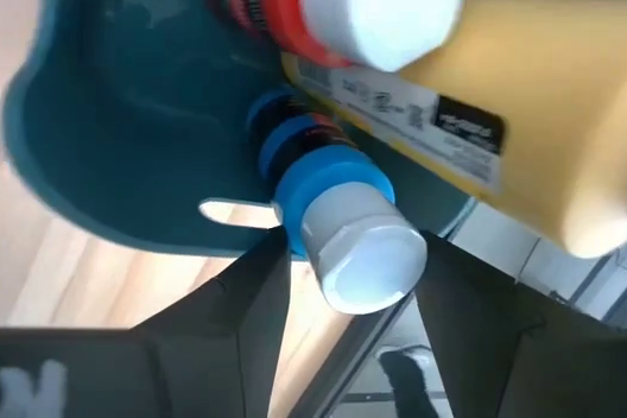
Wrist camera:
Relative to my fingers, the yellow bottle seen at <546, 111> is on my right.
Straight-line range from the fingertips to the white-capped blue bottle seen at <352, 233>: 1.2 in.
